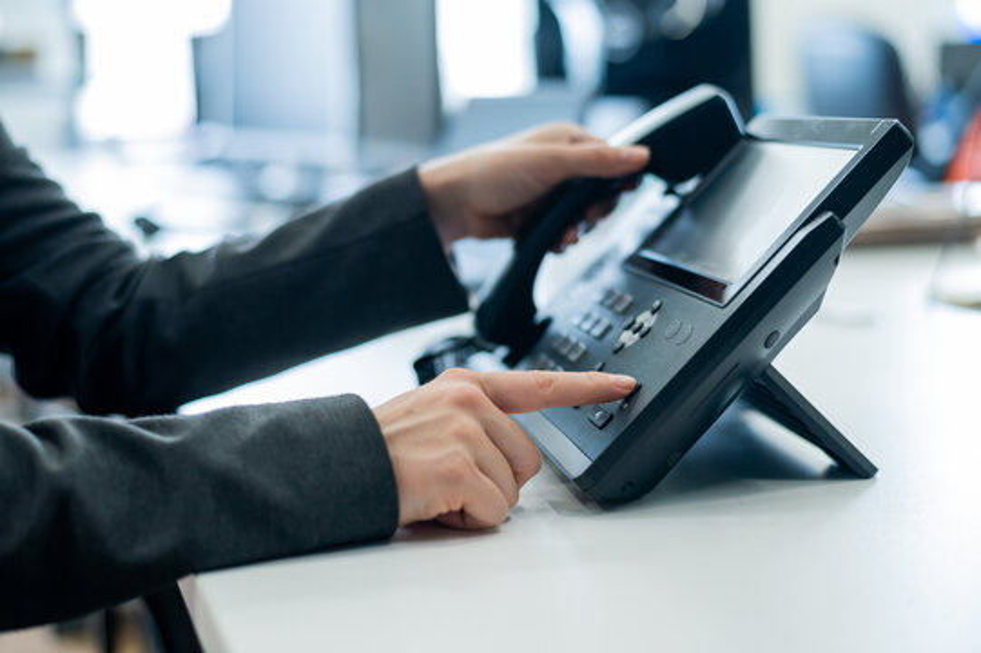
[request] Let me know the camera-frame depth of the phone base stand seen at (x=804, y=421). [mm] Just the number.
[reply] 708
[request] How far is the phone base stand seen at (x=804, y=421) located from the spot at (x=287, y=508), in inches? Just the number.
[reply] 9
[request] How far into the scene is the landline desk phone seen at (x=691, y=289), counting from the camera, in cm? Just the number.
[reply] 72
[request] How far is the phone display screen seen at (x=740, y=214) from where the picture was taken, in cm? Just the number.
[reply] 76
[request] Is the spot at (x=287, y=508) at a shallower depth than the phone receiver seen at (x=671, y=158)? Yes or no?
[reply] Yes.
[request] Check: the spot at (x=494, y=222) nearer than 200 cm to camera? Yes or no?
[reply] Yes.
